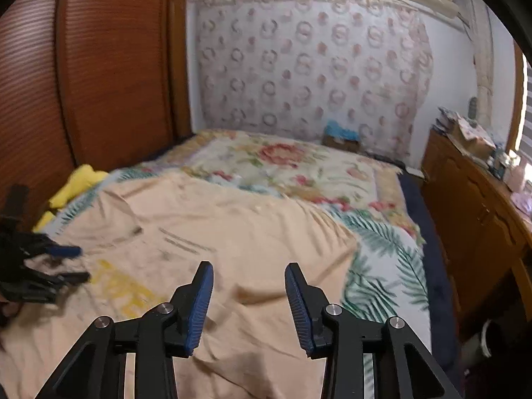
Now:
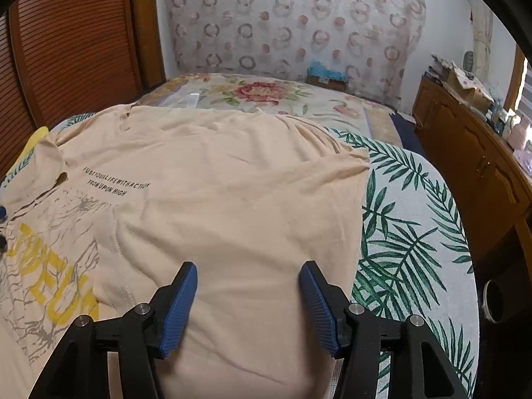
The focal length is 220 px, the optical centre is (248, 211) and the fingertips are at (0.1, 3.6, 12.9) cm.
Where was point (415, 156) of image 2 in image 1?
[396, 229]
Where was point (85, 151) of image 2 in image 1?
[155, 212]
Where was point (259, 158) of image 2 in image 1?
[286, 238]
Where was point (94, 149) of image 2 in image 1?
[163, 212]
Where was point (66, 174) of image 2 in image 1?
[141, 229]
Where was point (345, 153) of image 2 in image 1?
[342, 237]
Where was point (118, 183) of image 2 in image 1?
[191, 245]
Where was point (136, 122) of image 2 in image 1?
[194, 195]
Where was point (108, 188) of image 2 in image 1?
[184, 247]
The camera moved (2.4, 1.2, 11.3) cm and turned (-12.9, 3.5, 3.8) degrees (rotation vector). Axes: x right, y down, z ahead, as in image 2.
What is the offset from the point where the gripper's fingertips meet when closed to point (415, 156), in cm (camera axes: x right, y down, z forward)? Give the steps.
Match in image 1: (396, 229)
Lens distortion: too large to triangulate
Depth by eye ≈ 20.2 cm
Right of the camera ≈ 20.2 cm
Down from the camera ≈ -6.7 cm
Offset = (right, down, depth) - fingertips = (20.2, -6.7, 20.2) - (0.1, 3.6, 12.9) = (20.1, -10.3, 7.3) cm
Would the fingertips close on that exact spot? no
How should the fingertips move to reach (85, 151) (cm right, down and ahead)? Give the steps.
Match in image 1: (155, 212)
Lens distortion: too large to triangulate
Depth by eye ≈ 21.1 cm
Right of the camera ≈ -20.4 cm
Down from the camera ≈ -7.6 cm
Offset = (right, down, depth) - fingertips = (-20.4, -7.6, 21.1) - (0.1, 3.6, 12.9) = (-20.5, -11.2, 8.2) cm
Would the fingertips close on that exact spot? no
